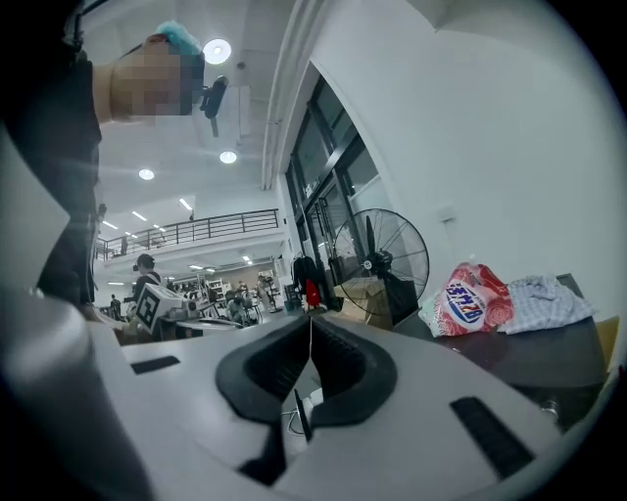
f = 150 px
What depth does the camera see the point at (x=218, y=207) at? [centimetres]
Somewhere near 484.4 centimetres.
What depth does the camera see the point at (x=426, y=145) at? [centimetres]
Somewhere near 74.7 centimetres.
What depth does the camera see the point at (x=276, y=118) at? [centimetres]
Somewhere near 301.7 centimetres.
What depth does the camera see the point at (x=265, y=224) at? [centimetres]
Somewhere near 520.5 centimetres.
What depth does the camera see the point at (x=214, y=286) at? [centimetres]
Somewhere near 418.0 centimetres.
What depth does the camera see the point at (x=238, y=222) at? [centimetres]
Somewhere near 500.0 centimetres.
